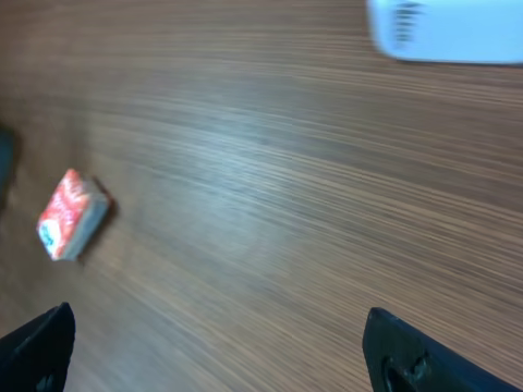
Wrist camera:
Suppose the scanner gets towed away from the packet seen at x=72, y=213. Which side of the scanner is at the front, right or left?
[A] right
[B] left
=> A
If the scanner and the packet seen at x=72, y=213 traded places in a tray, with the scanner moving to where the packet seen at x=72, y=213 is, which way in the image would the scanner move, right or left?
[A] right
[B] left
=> B
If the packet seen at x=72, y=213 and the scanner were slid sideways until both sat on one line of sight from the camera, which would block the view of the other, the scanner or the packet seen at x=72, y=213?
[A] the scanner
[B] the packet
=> A
